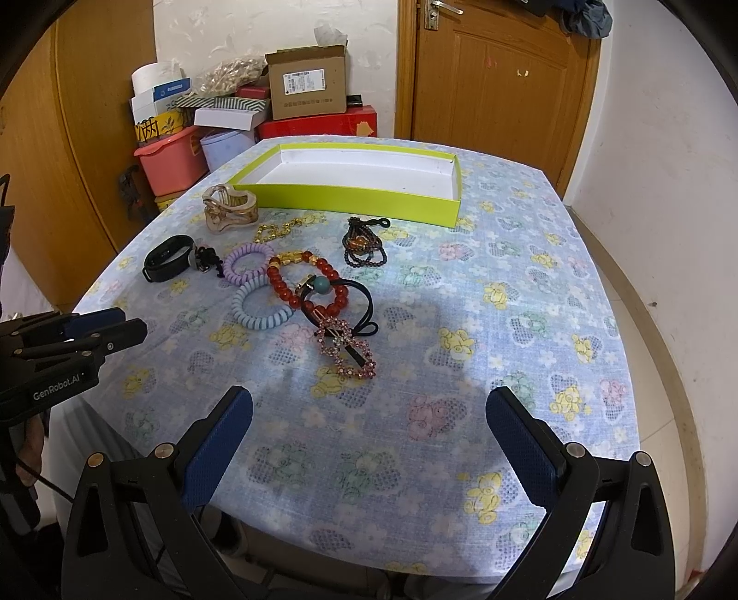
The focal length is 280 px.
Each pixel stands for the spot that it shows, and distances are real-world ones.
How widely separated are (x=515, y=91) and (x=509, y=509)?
4.239 ft

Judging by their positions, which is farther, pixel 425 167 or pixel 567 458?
pixel 425 167

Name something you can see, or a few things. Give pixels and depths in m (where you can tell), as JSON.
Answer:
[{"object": "red bead bracelet", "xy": [332, 309]}, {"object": "dark bead string", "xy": [365, 243]}, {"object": "pink rhinestone clip", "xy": [347, 346], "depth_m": 0.181}, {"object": "wooden door", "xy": [498, 88], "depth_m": 0.767}]

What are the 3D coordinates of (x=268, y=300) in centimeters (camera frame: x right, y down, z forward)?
(-7.9, -0.8, 21.6)

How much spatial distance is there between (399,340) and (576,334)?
6.10 inches

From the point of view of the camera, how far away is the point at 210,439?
0.070 meters

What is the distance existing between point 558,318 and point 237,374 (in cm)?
25.5

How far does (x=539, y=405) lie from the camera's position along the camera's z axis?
157 millimetres

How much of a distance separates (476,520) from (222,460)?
0.131 m

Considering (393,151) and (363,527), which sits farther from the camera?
(393,151)

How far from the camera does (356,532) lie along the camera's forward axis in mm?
113

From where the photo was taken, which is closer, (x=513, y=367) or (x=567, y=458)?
(x=567, y=458)

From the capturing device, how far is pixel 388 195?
0.271 metres

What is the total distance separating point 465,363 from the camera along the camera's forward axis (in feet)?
0.589

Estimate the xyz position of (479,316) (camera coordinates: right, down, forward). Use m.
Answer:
(0.086, 0.005, 0.206)

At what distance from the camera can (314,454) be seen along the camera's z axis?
0.143 metres

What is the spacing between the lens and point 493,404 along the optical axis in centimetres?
9.6

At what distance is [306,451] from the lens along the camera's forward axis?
144mm
